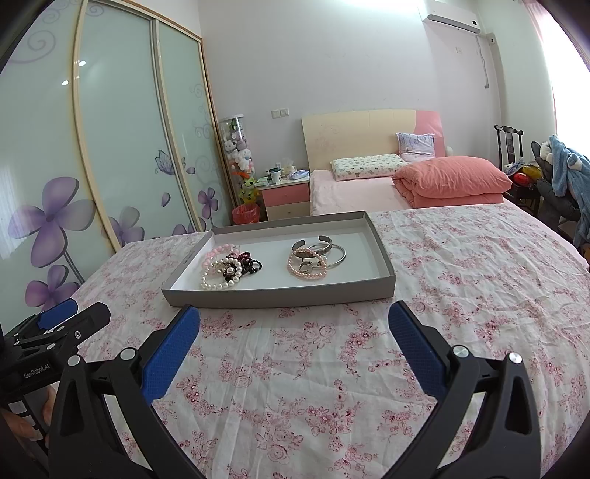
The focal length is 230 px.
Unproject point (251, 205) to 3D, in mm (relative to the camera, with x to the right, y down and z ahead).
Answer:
(-421, -335, 2208)

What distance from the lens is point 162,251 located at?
50.2cm

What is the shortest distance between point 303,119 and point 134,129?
4.989 ft

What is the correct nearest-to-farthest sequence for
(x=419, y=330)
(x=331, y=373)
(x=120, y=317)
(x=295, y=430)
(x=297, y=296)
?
(x=419, y=330) → (x=295, y=430) → (x=331, y=373) → (x=297, y=296) → (x=120, y=317)

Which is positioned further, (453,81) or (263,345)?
(453,81)

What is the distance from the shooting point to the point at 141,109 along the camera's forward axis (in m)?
1.040

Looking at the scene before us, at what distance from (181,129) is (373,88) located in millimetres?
1825

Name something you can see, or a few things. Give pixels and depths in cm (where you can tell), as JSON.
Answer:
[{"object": "pink pearl bracelet", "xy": [308, 267]}, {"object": "shallow grey tray", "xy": [277, 297], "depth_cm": 26.8}]

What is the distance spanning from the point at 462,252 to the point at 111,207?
1354 millimetres

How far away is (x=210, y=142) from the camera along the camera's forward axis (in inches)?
77.65

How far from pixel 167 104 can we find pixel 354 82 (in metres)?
1.705

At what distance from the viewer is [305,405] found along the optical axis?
161 millimetres

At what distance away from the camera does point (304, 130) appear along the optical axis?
203.6 cm

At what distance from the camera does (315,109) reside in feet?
6.498

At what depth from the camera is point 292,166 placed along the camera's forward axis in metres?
2.150

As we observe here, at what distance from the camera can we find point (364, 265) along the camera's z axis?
0.327 meters

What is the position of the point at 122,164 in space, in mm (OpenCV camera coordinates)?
(-956, -417, 953)

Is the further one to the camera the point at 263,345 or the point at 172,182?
the point at 172,182
